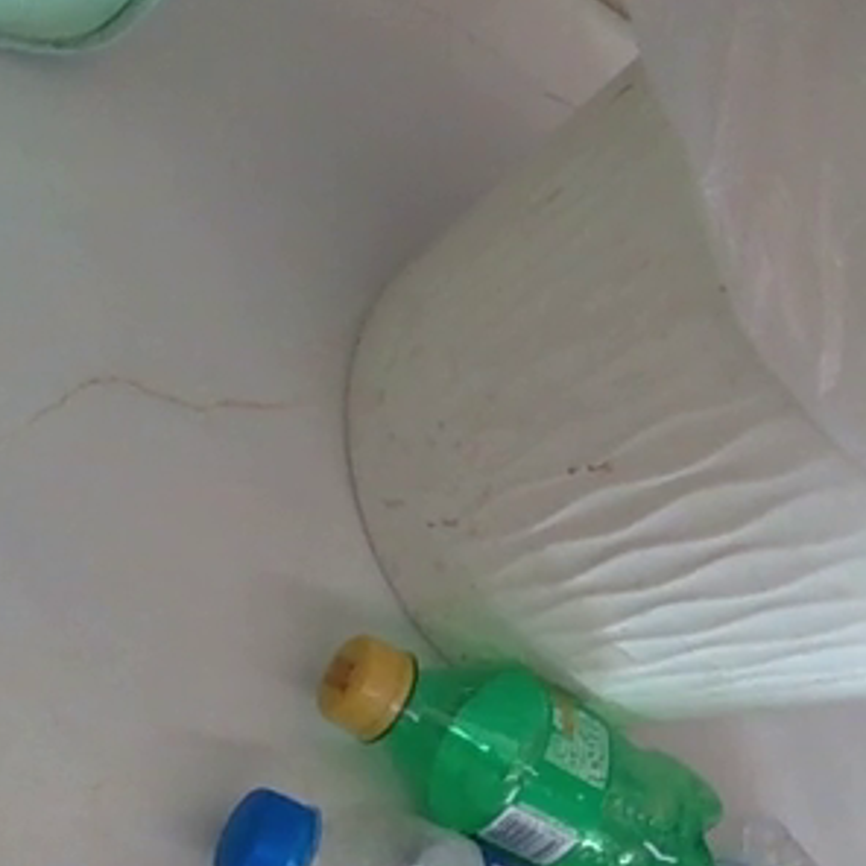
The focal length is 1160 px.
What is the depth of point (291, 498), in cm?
40.6
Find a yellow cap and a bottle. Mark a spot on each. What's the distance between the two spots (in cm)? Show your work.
Yellow cap: at (370, 677), depth ≈ 35.8 cm
Bottle: at (513, 765), depth ≈ 37.0 cm
Difference across the image ≈ 5.3 cm
Depth difference = 37.0 - 35.8 = 1.2 cm
Straight-line distance = √(difference across the image² + depth difference²) = √(5.3² + 1.2²) = 5.4 cm
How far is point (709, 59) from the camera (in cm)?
25.7
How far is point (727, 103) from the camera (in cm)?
25.4
